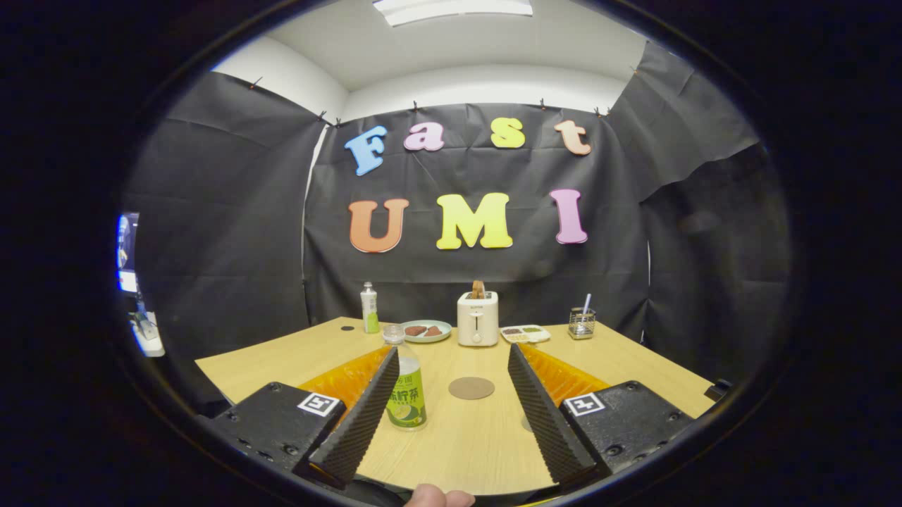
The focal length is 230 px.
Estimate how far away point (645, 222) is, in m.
0.860
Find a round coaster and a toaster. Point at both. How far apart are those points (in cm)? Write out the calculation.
Round coaster: pixel (471, 388), depth ≈ 37.7 cm
Toaster: pixel (478, 320), depth ≈ 63.2 cm
Offset across the image ≈ 9.5 cm
Depth offset = 63.2 - 37.7 = 25.5 cm
Total distance = sqrt(offset across the image^2 + depth offset^2) = sqrt(9.5^2 + 25.5^2) = 27.2 cm
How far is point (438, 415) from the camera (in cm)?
28.2
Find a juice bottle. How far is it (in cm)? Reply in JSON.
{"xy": [406, 384], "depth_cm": 24.2}
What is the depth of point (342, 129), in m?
1.046
